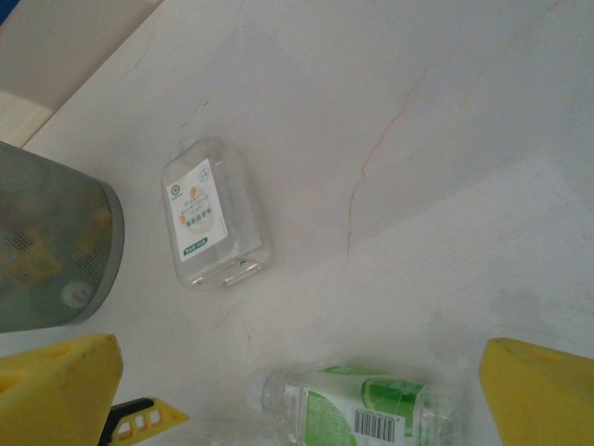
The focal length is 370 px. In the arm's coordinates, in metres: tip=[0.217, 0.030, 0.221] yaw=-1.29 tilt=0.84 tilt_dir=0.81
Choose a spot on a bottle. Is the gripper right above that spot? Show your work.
Bottle: pixel (215, 222)
Going straight down, the gripper lands at: (435, 325)
Error right in the picture ≈ -0.176 m
Error up in the picture ≈ 0.088 m
Picture right, in the arm's axes = (cos(yaw), sin(yaw)) = (cos(-1.29), sin(-1.29)) = (0.277, -0.961)
Picture up, in the arm's axes = (-sin(yaw), cos(yaw)) = (0.961, 0.277)
Move = error right × picture right + error up × picture up = -0.176 × (0.277, -0.961) + 0.088 × (0.961, 0.277) = (0.036, 0.194) m
New position = tip + move = (0.217, 0.030) + (0.036, 0.194) = (0.253, 0.224) m
Distance to move = √(0.036² + 0.194²) = 0.197 m
Lined up (within 0.02 m)? 0.197 ≥ 0.02, so no
